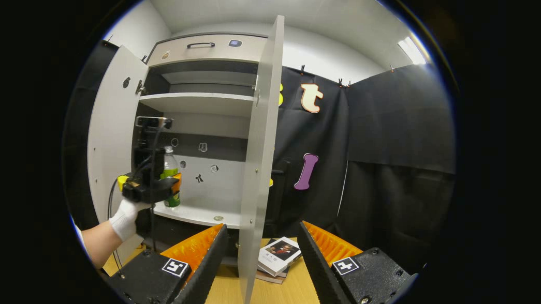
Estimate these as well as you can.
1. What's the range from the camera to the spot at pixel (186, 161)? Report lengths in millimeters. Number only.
652
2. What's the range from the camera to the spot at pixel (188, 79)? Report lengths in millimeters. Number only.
590
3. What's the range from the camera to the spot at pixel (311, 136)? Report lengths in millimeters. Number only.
1066
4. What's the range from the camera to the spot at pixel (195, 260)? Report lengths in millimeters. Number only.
69
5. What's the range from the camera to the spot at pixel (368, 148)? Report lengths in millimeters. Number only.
933
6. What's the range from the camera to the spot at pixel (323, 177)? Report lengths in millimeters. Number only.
1097
